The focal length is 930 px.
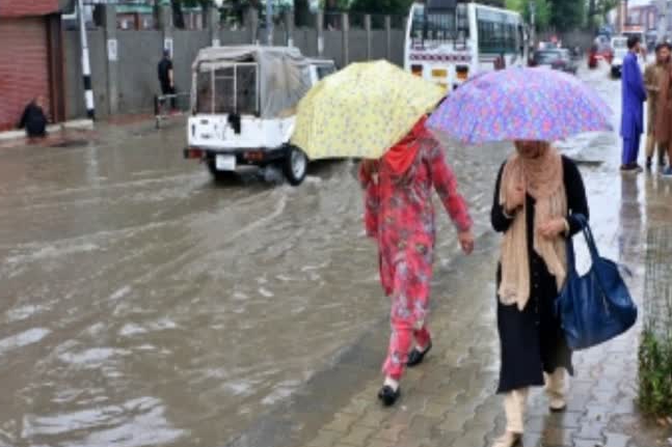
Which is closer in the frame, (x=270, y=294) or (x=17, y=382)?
(x=17, y=382)

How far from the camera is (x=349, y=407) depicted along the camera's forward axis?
204 inches

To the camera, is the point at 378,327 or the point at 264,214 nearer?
the point at 378,327

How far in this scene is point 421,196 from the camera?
5.13 meters

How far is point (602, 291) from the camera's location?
14.5 ft

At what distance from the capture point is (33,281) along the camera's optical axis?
8.50 m

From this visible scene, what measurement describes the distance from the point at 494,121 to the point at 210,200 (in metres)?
8.83

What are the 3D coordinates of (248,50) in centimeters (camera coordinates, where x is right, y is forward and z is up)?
(-127, 1356, 253)

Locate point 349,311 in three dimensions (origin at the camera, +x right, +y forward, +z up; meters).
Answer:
(0.11, 7.51, -0.71)

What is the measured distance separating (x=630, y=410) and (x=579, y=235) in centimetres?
405

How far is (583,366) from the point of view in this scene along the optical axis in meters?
5.65

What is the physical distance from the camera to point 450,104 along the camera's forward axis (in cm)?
451

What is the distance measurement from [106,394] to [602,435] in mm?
2992

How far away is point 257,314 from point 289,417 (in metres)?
2.37

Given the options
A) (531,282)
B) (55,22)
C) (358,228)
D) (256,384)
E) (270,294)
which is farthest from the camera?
(55,22)

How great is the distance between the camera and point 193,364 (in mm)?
6319

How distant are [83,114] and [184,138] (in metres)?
4.74

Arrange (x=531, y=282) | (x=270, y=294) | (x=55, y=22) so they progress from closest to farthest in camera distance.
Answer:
(x=531, y=282) < (x=270, y=294) < (x=55, y=22)

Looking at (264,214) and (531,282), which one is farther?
(264,214)

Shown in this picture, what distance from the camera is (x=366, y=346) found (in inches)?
249

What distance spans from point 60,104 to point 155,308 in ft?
56.2

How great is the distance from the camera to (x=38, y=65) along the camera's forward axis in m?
22.8

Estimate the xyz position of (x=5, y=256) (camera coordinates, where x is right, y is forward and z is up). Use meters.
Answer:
(-3.35, 9.44, -0.34)
